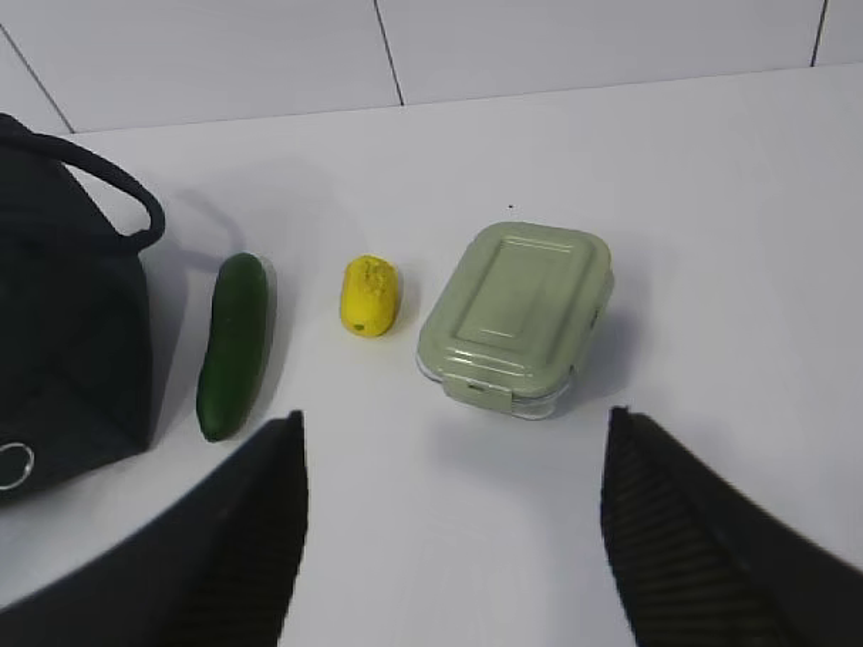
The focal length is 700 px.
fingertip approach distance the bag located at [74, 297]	0.311 m
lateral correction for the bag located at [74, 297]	left
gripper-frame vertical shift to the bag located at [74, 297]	down 0.098 m
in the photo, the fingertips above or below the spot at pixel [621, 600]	above
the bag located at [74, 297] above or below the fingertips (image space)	above
